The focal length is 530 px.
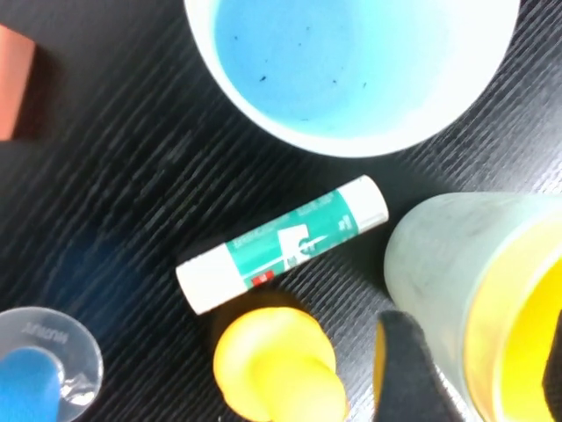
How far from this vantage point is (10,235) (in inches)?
8.18

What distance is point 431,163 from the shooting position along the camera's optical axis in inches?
9.10

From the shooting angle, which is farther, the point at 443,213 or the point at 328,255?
the point at 328,255

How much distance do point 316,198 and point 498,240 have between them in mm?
90

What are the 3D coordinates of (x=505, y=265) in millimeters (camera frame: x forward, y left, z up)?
(141, -58, -13)

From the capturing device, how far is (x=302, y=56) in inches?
8.49

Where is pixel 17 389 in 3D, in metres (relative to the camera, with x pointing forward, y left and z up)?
(0.175, 0.087, -0.056)

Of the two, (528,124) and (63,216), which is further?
(528,124)

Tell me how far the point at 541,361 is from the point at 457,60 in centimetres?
8.0

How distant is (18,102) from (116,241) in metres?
0.062

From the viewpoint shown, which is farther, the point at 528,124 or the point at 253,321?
the point at 528,124

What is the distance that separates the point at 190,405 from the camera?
0.744 feet

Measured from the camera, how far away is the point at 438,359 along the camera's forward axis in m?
0.164

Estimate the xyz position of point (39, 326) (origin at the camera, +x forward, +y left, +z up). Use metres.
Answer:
(0.209, 0.094, -0.043)

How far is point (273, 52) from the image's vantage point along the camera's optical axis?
0.702ft

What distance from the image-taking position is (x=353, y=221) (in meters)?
0.207

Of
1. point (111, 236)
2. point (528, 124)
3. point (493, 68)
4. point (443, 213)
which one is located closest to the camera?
point (493, 68)

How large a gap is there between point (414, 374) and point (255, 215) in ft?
0.462

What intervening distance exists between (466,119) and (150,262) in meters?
0.147

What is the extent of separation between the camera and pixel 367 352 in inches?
9.28

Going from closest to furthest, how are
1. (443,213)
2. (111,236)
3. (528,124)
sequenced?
(443,213) < (111,236) < (528,124)

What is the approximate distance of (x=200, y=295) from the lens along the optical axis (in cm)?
20.3
